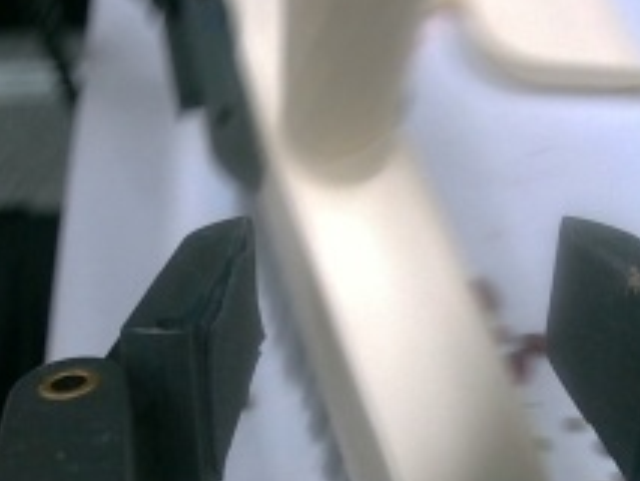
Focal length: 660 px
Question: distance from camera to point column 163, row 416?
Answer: approx. 0.074 m

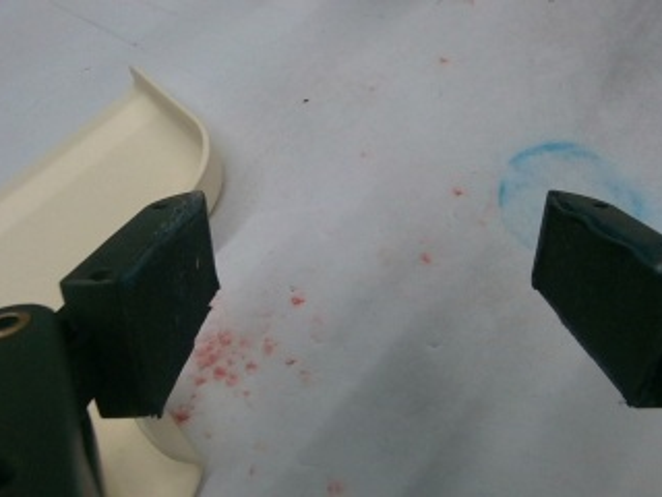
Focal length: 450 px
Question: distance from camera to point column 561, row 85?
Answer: approx. 0.176 m

